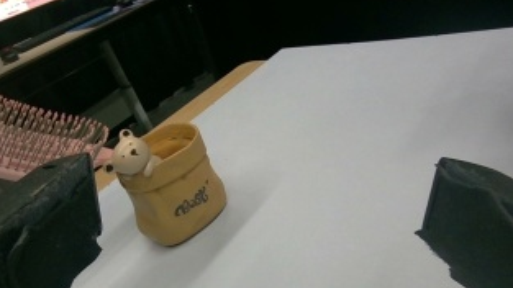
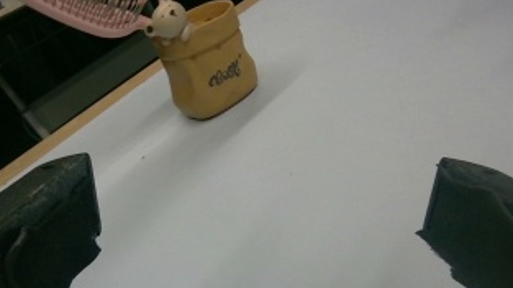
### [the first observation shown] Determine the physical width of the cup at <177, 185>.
7.1 centimetres or so.

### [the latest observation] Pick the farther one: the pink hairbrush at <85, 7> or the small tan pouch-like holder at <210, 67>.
I'd go with the small tan pouch-like holder.

